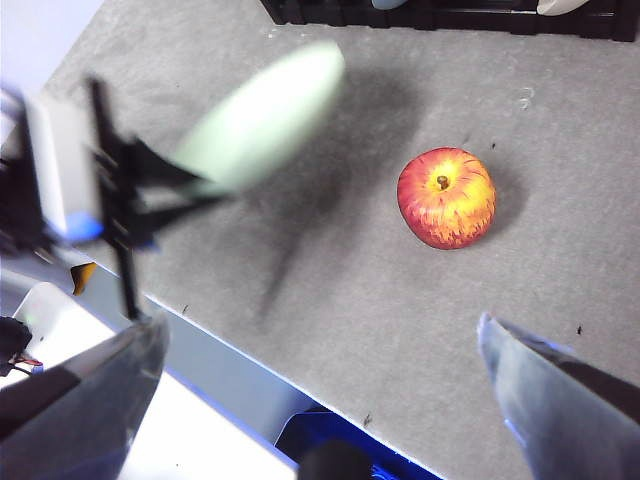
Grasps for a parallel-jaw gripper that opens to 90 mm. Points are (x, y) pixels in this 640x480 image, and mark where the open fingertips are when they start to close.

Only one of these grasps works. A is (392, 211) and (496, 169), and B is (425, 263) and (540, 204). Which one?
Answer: A

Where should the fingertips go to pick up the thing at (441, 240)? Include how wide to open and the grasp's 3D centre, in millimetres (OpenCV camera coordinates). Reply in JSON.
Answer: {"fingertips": [[393, 225], [506, 180]], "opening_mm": 89, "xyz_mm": [92, -27, 346]}

